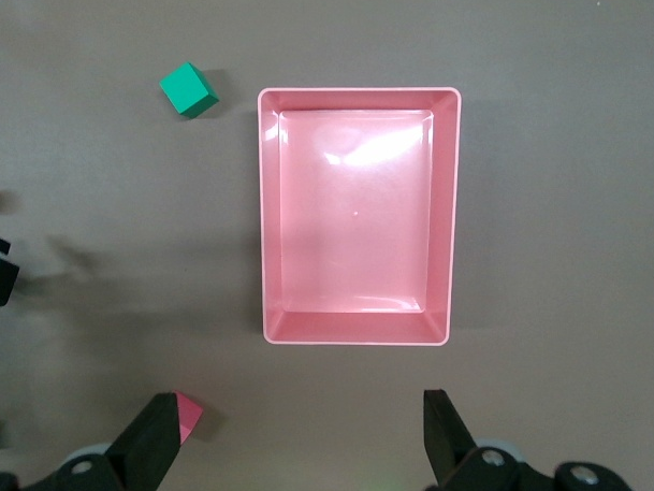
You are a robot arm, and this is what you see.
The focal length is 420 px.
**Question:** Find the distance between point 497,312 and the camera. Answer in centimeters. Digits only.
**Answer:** 62.7

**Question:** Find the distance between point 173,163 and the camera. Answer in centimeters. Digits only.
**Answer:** 60.8

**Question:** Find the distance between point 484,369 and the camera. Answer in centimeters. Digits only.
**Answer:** 64.3

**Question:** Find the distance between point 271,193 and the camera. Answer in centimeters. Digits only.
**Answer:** 55.9

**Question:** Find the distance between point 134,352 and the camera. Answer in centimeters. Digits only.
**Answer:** 66.1

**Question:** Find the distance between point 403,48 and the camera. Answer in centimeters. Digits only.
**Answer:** 56.9

